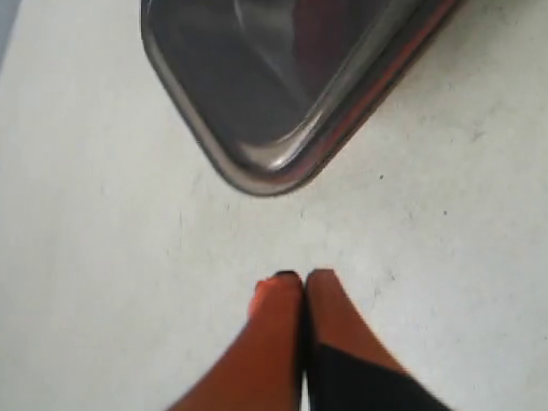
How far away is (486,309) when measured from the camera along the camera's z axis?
0.788ft

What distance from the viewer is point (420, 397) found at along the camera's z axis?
2.80 inches

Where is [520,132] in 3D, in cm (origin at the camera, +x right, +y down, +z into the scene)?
(10.5, -3.1, 22.1)

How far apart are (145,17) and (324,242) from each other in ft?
0.511

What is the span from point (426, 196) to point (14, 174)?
17.51 inches

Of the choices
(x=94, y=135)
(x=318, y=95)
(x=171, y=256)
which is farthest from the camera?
(x=94, y=135)

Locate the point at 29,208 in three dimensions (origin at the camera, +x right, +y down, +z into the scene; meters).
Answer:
(-0.235, 0.002, 0.529)

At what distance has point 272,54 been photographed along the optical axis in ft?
0.945

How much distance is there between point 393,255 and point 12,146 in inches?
17.07

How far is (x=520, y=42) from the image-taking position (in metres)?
0.217

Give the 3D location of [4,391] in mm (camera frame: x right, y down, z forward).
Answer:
(-279, 192, 584)

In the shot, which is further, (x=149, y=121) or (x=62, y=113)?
(x=62, y=113)

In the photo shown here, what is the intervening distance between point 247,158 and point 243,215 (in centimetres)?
12.3

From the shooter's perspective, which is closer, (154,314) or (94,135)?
(154,314)

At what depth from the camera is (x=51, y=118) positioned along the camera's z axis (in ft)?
1.611

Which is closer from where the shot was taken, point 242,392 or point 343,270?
point 242,392

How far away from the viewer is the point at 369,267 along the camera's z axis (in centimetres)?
27.9

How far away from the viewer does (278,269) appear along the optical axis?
322 mm

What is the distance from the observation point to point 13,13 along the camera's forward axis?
577 millimetres

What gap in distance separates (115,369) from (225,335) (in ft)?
0.446

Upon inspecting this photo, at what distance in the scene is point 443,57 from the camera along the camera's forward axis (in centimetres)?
24.0

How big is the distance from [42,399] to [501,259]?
1.516 feet

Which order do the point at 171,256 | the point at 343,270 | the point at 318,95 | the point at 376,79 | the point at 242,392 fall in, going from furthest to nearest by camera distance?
the point at 171,256
the point at 343,270
the point at 318,95
the point at 376,79
the point at 242,392
